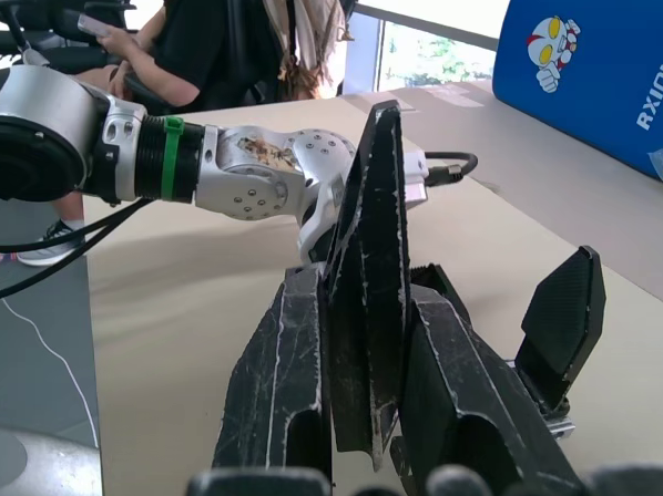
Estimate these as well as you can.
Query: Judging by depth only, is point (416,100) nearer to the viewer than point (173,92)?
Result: Yes
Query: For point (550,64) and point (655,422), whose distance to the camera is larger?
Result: Point (550,64) is the more distant one.
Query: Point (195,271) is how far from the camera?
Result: Roughly 34.1 centimetres from the viewpoint.
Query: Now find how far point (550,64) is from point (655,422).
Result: It comes to 53.6 centimetres.
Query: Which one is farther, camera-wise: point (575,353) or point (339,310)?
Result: Point (575,353), by depth.
